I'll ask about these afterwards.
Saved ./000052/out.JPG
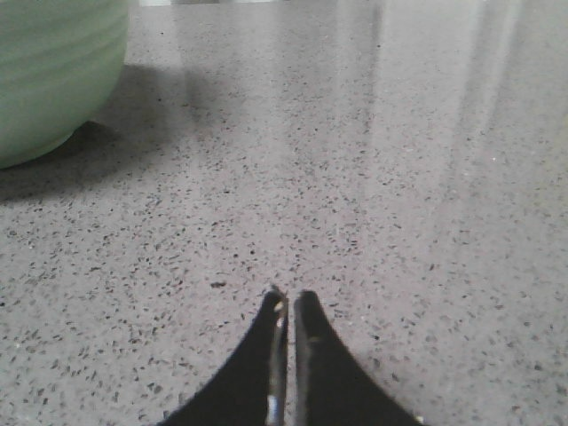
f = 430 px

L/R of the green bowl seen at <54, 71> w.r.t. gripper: left
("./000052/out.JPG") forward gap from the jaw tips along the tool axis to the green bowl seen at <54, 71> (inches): 4.6
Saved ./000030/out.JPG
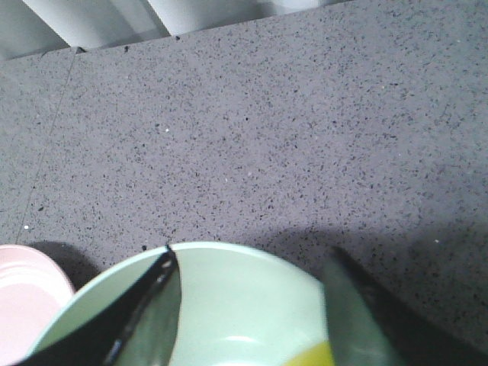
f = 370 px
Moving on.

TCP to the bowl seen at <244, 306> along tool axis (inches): 3.3
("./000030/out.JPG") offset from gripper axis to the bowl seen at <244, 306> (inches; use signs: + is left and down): +0.0, +3.2
